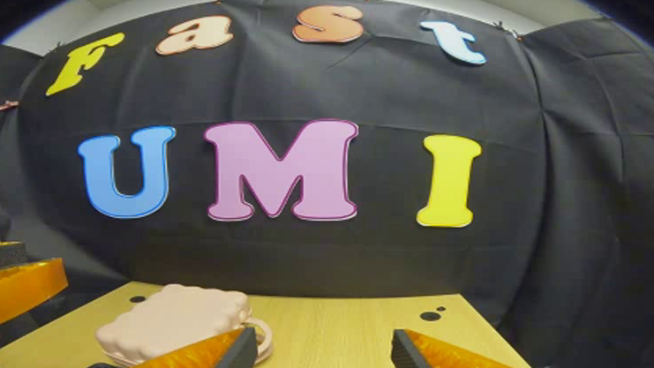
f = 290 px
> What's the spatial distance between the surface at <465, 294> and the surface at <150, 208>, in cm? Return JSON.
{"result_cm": 99.9}
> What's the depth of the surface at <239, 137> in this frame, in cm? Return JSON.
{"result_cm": 65.4}
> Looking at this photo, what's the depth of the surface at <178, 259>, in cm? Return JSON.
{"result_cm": 68.6}
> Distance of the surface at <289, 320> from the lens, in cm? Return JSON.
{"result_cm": 60.7}
